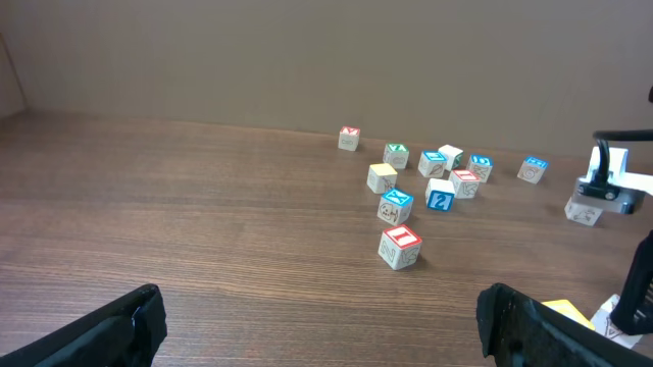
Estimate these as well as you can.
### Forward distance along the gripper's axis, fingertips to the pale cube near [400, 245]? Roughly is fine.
8 inches

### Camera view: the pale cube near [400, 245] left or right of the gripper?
right

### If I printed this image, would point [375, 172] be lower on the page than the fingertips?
no

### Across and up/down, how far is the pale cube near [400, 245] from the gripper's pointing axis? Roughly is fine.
3 inches right and 5 inches down

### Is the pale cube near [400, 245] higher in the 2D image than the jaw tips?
yes

